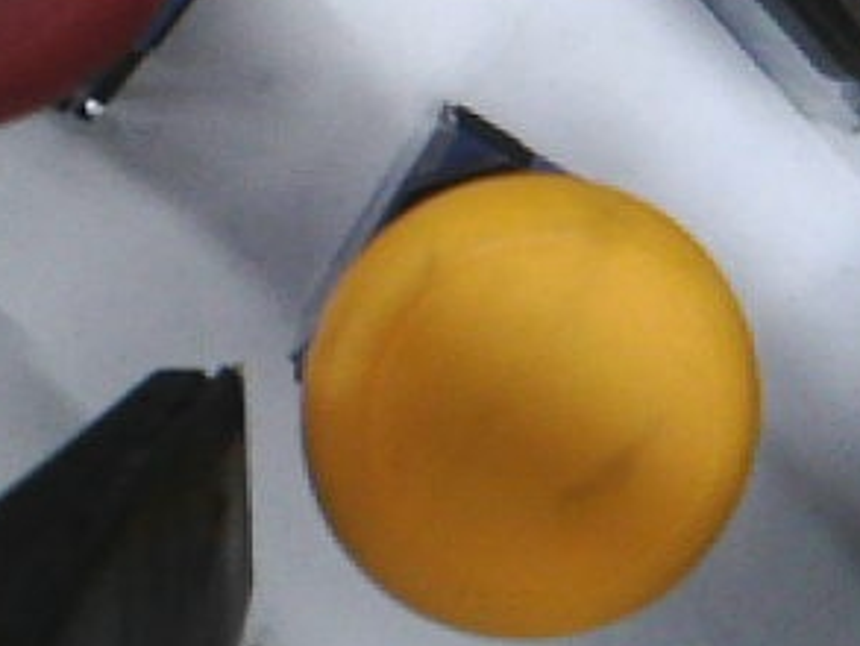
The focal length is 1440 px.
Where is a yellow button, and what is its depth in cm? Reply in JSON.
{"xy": [535, 394], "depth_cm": 11.7}
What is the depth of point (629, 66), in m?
0.192
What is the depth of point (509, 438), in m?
0.116
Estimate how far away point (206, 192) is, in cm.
18.4
